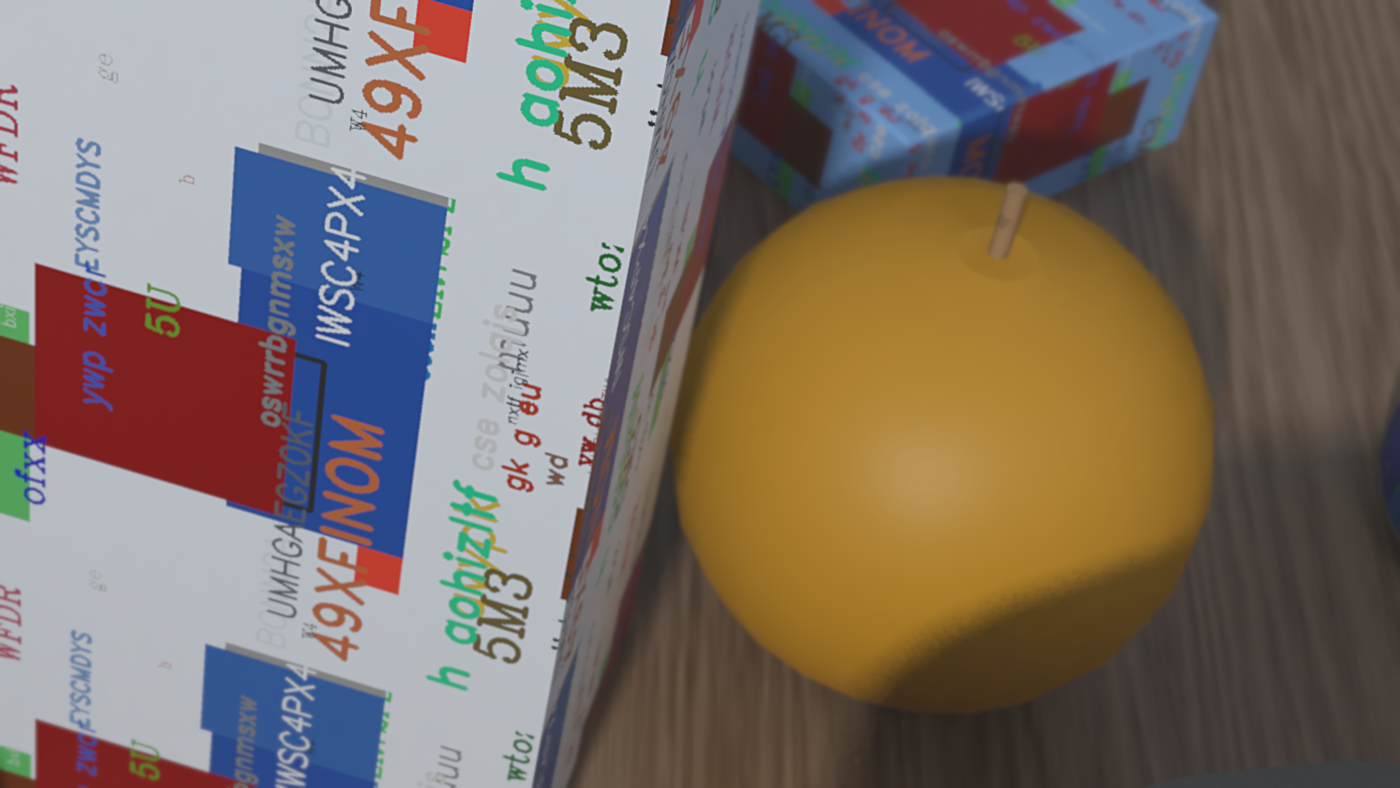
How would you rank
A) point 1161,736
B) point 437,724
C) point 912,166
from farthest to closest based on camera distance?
point 912,166 > point 1161,736 > point 437,724

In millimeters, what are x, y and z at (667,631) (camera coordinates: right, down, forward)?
(-4, 32, 375)

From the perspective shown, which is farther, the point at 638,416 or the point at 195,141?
the point at 638,416

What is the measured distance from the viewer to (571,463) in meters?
0.276

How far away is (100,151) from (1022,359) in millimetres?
118

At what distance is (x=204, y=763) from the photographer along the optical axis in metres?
0.321

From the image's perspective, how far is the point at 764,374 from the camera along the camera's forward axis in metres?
0.338

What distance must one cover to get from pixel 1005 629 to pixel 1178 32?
15.2 cm

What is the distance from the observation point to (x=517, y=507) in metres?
0.282

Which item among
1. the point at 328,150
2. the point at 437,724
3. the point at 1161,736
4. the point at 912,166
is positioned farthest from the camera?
the point at 912,166

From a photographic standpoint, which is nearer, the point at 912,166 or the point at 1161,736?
the point at 1161,736

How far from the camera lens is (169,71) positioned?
257 millimetres

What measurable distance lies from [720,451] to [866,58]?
0.362ft

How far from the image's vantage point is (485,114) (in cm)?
25.1

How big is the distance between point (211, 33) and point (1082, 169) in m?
0.234

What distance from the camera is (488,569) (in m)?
0.288

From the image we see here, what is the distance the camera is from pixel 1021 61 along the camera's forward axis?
1.440 ft

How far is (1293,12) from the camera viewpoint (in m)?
0.513

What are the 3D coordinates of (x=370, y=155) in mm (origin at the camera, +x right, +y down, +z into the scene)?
(-30, -22, 257)

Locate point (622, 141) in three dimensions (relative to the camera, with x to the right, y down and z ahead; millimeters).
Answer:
(-7, -23, 249)

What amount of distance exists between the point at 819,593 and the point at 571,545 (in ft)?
0.202

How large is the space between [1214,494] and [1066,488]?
0.291ft

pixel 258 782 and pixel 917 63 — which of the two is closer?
pixel 258 782
